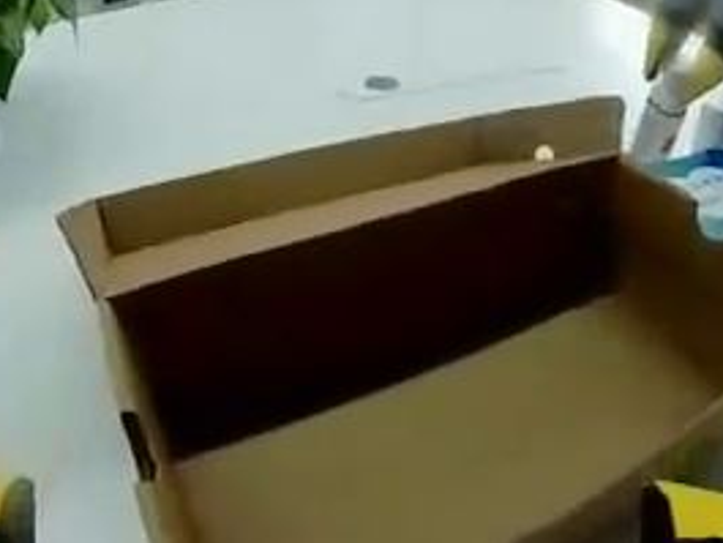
> Which of the surface at [175, 339] and the surface at [620, 410] is at the front, depth-wise? Tell me briefly.
That would be the surface at [175, 339].
> Verify: the surface at [358, 45] has smaller depth from the camera than the surface at [279, 345].
no
> Estimate the distance between the camera and the surface at [356, 298]. Tell me briefly.
The surface at [356, 298] sits about 278 millimeters away.
